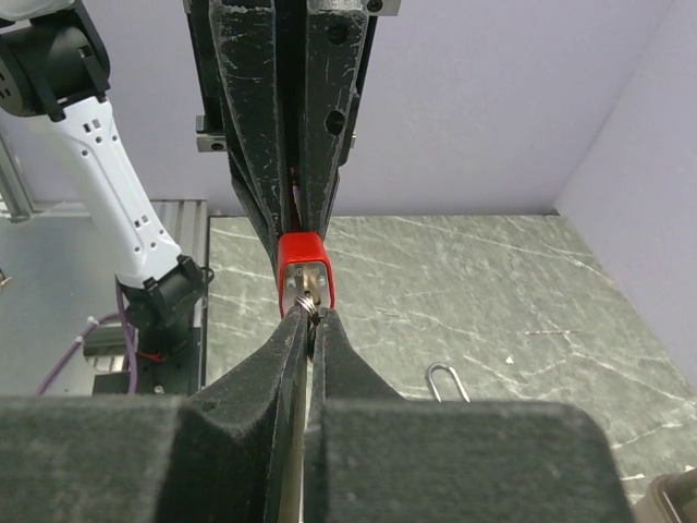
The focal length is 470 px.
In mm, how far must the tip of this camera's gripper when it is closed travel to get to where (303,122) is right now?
78

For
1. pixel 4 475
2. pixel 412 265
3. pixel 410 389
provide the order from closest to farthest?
pixel 4 475 → pixel 410 389 → pixel 412 265

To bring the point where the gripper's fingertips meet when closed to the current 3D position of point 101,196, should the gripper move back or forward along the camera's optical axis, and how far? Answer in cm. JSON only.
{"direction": "forward", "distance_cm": 30.3}

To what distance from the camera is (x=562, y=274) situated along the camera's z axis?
854mm

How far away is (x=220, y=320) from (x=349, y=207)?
1.161ft

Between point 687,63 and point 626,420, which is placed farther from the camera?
point 687,63

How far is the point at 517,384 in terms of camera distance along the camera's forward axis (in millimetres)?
677

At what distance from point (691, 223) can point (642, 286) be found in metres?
0.13

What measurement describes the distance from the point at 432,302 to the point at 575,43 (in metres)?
0.47

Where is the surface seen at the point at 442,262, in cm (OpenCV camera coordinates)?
(16.3, 0.1, 83.0)

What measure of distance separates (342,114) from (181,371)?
0.51 m

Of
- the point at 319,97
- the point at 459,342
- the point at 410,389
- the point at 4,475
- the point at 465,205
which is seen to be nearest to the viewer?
the point at 4,475

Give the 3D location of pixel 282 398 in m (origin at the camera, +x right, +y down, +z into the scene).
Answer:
(-0.011, 0.023, 0.080)

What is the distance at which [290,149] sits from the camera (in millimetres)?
185

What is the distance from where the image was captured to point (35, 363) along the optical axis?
0.58 metres

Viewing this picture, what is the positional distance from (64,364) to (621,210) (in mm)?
908

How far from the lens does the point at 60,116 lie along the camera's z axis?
0.40 m

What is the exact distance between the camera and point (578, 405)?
66.7 centimetres

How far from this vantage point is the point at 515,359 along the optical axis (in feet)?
2.32

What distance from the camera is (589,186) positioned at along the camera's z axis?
918 millimetres

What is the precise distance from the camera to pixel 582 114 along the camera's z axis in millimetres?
856

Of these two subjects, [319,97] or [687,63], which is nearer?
[319,97]

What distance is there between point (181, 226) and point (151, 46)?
0.926 feet

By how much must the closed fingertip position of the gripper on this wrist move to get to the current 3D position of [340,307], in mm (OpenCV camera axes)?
(-2, 53, 575)

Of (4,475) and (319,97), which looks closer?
(4,475)

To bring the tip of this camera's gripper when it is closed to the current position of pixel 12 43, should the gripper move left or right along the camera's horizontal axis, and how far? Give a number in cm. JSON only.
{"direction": "left", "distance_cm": 26.1}

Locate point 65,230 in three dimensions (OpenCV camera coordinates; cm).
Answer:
(-45.7, -5.0, 74.2)
